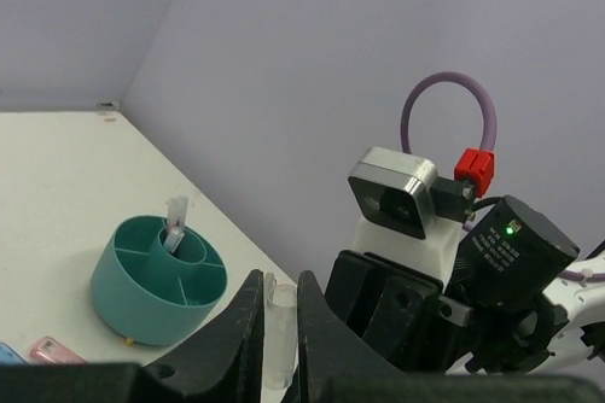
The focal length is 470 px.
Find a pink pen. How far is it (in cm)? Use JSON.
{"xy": [46, 351], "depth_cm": 47.4}
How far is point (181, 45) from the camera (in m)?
0.92
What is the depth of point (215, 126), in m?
0.92
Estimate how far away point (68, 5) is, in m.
0.73
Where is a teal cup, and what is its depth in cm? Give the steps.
Position in the image: (153, 293)
Edge pixels: (123, 336), (190, 228)
Span in the image = sqrt((190 - 123)^2 + (336 - 228)^2) = 127 px
Physical span: about 14.6 cm
Depth = focal length * physical span / span in the image = 470 * 14.6 / 127 = 54.0 cm
